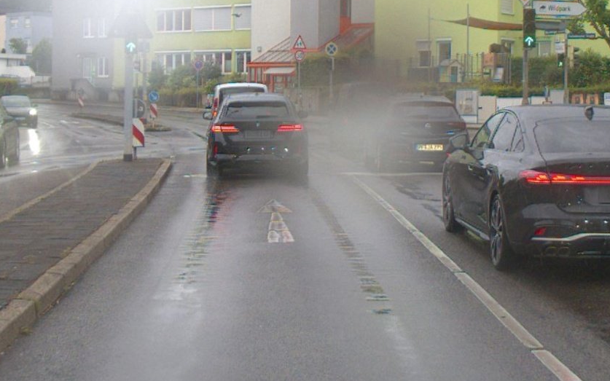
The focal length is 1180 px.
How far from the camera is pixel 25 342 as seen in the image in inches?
281

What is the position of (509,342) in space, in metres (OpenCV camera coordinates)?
(1.27, 0.89, 7.39)

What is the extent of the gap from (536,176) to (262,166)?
37.9 ft

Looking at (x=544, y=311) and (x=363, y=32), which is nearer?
(x=544, y=311)

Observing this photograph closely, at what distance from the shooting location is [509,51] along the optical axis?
212 ft

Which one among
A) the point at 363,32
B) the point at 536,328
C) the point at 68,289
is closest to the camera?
the point at 536,328

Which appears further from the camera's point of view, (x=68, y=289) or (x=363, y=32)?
(x=363, y=32)

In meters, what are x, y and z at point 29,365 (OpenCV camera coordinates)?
(-1.53, 0.92, 6.63)

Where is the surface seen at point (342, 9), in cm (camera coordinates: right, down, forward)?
(246, -1148, 7770)

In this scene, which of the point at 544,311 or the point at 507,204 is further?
the point at 507,204

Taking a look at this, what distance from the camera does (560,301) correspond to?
9.55 metres

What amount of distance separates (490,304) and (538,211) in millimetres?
1270

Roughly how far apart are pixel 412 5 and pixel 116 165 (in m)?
52.7

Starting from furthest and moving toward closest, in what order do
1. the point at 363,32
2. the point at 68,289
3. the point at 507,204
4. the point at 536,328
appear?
1. the point at 363,32
2. the point at 507,204
3. the point at 68,289
4. the point at 536,328

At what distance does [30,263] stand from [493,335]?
154 inches

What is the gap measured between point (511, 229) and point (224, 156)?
1154cm

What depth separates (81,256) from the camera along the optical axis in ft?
33.2

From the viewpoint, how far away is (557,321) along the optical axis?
8100 mm

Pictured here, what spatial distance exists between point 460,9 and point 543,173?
6309 cm

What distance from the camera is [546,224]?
9.64 m

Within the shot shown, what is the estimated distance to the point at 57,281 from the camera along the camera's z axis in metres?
8.86

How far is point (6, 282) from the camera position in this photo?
860cm

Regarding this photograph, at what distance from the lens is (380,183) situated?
19328 mm
